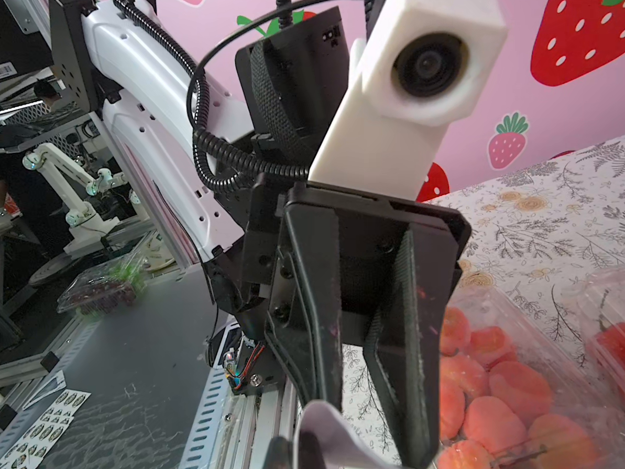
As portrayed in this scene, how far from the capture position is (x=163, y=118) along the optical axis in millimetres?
336

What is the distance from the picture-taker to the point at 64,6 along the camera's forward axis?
1.036 ft

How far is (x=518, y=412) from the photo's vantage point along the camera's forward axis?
269 millimetres

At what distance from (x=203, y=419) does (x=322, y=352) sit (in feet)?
1.219

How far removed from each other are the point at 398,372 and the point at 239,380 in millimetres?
347

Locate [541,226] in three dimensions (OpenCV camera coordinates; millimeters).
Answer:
(313, -8, 506)

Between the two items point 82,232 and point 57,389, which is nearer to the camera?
point 57,389

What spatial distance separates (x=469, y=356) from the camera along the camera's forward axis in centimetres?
31.9

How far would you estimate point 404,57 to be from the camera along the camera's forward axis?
0.116 meters

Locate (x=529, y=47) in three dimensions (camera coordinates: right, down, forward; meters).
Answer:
(0.362, -0.289, 0.636)

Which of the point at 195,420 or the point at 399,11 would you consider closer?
the point at 399,11

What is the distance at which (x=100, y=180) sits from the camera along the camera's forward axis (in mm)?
1195

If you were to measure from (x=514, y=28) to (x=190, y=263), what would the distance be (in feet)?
2.407

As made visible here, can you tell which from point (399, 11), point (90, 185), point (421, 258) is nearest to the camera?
point (399, 11)

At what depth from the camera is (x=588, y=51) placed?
0.639 metres

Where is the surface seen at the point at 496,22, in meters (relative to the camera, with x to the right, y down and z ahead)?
(0.052, -0.056, 0.107)

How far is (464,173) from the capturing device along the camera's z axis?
0.725m

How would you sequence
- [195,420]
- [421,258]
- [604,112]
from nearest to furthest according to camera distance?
[421,258] < [195,420] < [604,112]

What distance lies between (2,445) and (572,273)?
2.698ft

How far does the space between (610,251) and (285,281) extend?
17.48 inches

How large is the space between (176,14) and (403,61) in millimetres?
617

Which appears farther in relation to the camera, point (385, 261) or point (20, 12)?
point (20, 12)

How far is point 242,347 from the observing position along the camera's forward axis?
476mm
